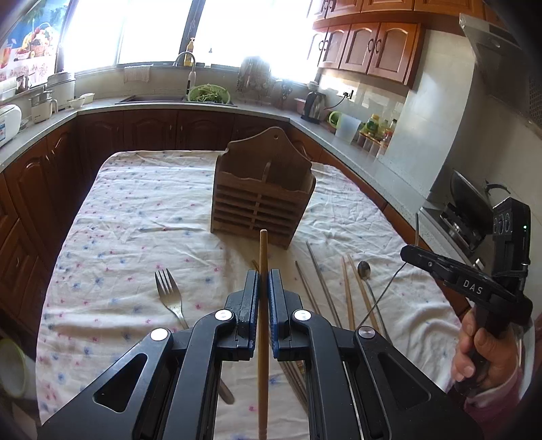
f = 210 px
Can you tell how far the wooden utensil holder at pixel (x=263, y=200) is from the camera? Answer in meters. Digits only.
0.320
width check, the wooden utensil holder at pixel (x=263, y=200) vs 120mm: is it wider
Yep.
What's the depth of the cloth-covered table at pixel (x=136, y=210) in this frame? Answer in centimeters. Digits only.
35.9
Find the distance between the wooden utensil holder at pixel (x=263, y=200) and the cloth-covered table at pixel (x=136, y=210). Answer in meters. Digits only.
0.252
